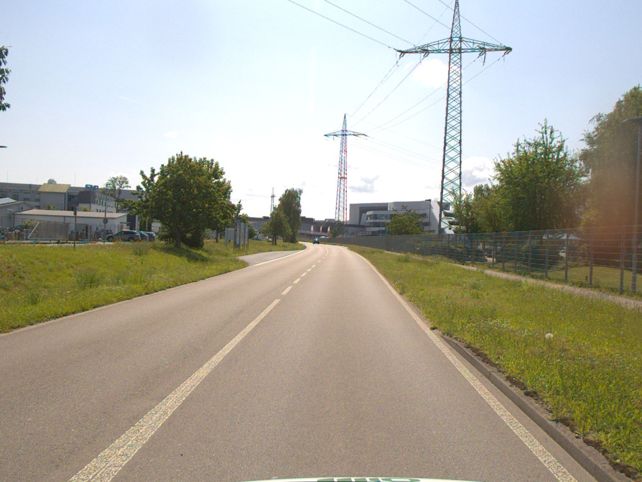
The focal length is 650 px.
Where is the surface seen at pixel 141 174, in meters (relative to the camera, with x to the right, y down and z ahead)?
(-10.87, -3.82, 39.32)

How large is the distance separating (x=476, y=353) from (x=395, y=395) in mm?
2231

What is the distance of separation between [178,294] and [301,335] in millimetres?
8302

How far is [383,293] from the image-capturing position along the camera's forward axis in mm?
18767

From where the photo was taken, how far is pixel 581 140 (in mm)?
33268

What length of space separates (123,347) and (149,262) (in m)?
20.7

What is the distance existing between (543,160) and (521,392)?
32.4 meters

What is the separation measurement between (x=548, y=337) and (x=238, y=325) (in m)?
5.30

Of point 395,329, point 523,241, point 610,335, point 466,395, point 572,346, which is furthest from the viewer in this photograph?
point 523,241

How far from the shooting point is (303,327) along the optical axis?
11216 millimetres

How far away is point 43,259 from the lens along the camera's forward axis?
21.2 metres

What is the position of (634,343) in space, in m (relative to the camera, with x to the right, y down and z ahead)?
(4.40, 1.37, 9.00)

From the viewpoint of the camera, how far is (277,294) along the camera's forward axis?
18038 mm

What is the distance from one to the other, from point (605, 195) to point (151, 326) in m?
27.6

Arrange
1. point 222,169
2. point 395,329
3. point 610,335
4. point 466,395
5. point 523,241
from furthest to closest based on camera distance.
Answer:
point 222,169 → point 523,241 → point 395,329 → point 610,335 → point 466,395

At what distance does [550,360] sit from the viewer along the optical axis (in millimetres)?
7346

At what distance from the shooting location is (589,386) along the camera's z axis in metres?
6.11

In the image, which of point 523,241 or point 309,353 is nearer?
point 309,353

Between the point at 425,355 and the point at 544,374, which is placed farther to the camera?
the point at 425,355

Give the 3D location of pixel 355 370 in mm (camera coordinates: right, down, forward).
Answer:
(410, 1472, 7731)

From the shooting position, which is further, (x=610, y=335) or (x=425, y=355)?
(x=610, y=335)

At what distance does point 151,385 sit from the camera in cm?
684

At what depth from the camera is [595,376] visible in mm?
6329
